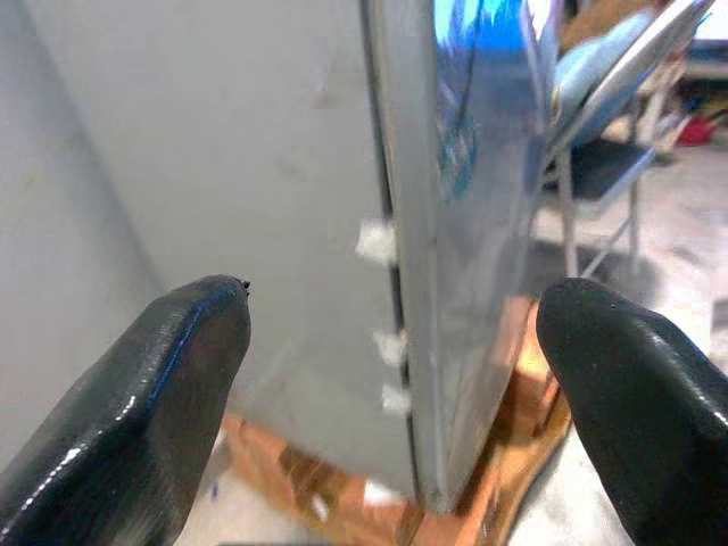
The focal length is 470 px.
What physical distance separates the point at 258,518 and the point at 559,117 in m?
0.926

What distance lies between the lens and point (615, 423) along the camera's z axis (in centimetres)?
7.6

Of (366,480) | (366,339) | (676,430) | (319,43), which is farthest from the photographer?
(366,480)

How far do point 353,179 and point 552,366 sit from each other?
0.256m

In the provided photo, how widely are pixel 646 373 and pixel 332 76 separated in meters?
0.270

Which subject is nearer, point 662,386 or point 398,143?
point 662,386

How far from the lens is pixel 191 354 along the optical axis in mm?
70

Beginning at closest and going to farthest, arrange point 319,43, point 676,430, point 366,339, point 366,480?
point 676,430, point 319,43, point 366,339, point 366,480

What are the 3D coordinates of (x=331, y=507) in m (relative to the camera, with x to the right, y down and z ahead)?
(-0.063, 0.410, 0.804)

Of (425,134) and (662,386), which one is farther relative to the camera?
(425,134)

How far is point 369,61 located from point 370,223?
11.8 centimetres

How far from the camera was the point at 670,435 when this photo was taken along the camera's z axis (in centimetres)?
6.4

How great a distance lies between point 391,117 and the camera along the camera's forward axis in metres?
0.294

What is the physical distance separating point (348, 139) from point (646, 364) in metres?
0.272

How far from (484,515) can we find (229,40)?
2.571 feet

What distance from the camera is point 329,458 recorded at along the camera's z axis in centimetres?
69.9

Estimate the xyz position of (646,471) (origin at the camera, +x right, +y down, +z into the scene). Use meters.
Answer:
(0.042, 0.030, 0.069)

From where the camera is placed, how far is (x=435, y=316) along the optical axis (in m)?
0.408

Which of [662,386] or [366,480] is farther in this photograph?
[366,480]

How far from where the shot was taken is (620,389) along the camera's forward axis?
7.4 centimetres

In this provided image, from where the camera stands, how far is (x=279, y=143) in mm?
356

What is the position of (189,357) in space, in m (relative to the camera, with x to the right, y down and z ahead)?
(-0.027, 0.013, 0.069)

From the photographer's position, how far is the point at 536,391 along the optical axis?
848 millimetres
